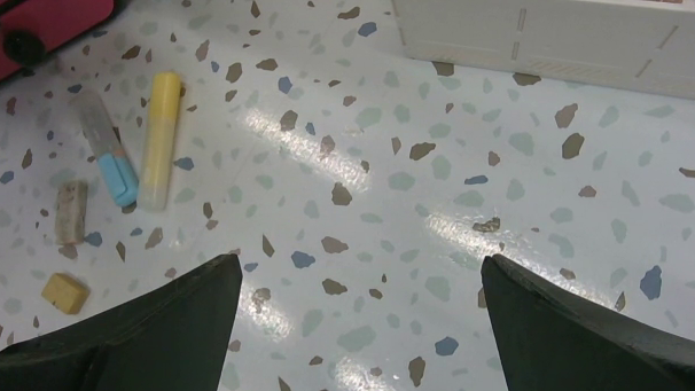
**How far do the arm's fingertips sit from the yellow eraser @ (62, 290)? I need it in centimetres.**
That's about 33.1 cm.

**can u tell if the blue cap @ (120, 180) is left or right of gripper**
It's left for the blue cap @ (120, 180).

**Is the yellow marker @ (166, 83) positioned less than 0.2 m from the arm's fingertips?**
No

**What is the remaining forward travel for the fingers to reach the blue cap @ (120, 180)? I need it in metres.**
The blue cap @ (120, 180) is 0.174 m ahead.

